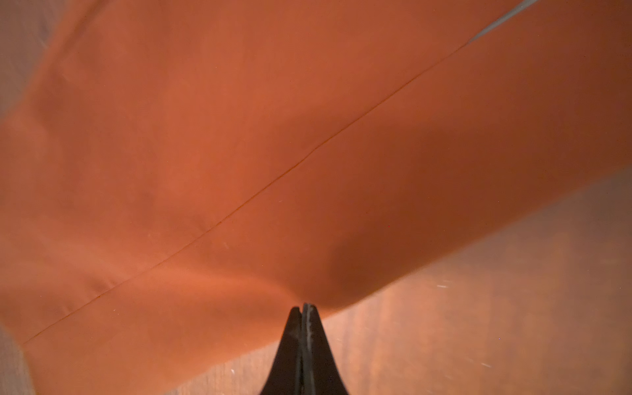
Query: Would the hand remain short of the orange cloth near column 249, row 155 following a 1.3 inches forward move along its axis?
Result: yes
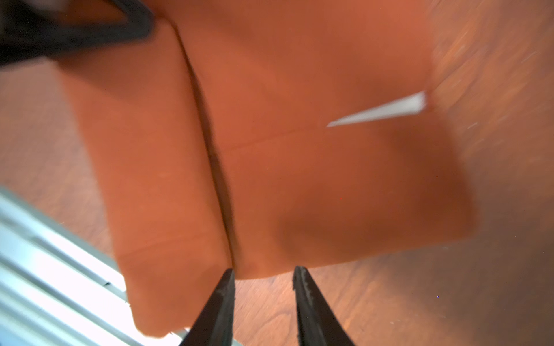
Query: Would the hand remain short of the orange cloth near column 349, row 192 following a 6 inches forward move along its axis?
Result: no
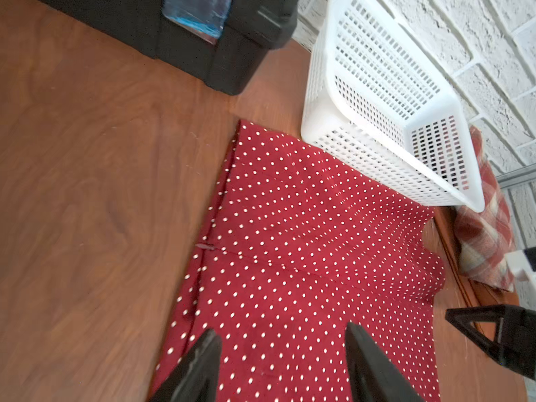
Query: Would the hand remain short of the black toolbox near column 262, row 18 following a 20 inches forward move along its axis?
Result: no
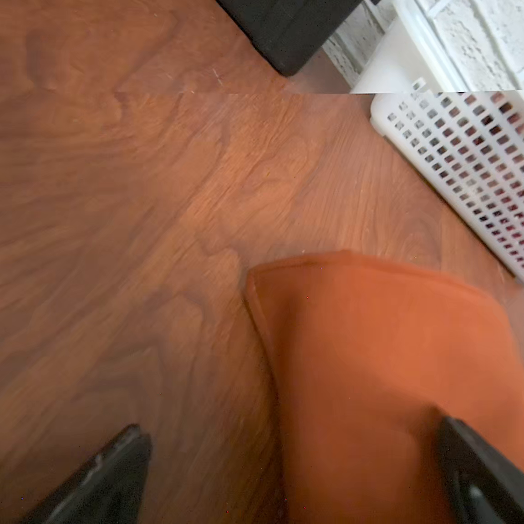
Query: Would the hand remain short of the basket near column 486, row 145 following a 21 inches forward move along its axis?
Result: no
